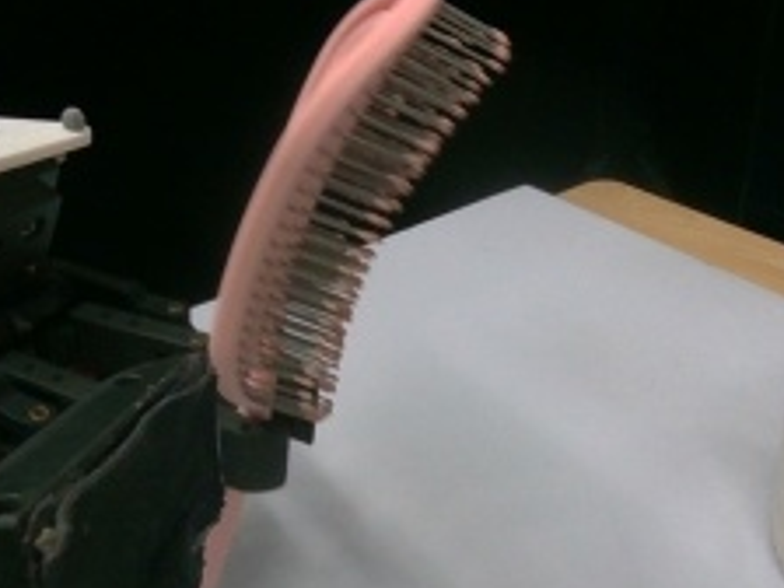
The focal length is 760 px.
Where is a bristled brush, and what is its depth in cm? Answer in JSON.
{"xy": [411, 61], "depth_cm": 17.7}
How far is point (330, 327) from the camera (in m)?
0.207
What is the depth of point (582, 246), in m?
0.574
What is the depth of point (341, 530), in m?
0.355
